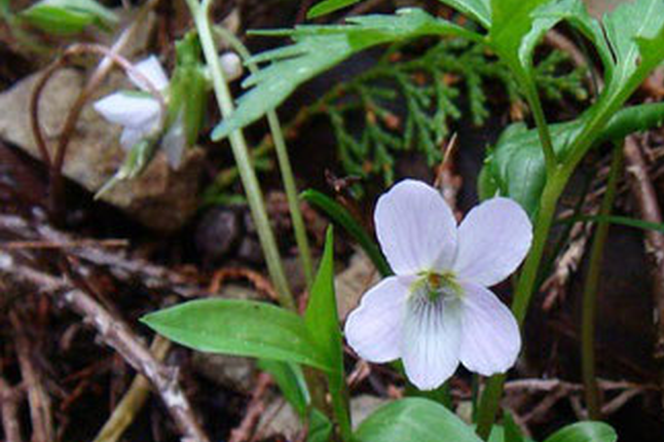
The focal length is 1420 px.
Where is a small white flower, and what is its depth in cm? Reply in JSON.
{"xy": [440, 286], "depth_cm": 15.6}
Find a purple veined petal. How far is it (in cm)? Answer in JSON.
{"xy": [430, 338], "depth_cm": 15.5}
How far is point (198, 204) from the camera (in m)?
0.23
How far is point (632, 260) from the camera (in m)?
0.20
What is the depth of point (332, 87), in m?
0.23
